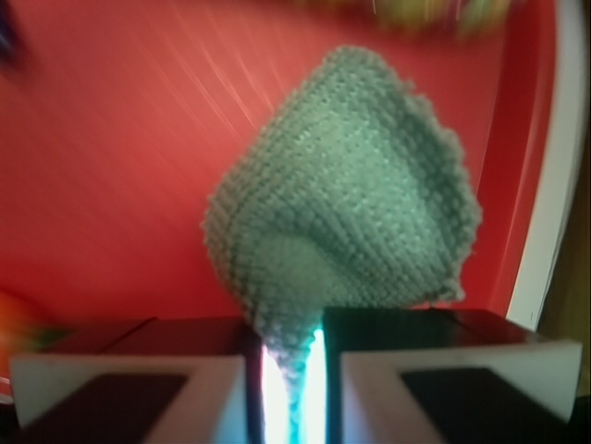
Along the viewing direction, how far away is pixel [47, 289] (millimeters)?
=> It's about 116 mm away.
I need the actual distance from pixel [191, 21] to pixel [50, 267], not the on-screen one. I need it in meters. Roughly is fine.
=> I get 0.11 m.
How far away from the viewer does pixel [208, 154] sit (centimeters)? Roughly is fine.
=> Depth: 12 cm.
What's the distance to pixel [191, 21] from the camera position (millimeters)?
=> I'd say 105 mm.
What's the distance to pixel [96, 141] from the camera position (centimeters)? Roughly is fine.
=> I'd say 11 cm.
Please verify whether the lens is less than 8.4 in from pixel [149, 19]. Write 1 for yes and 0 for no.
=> 1
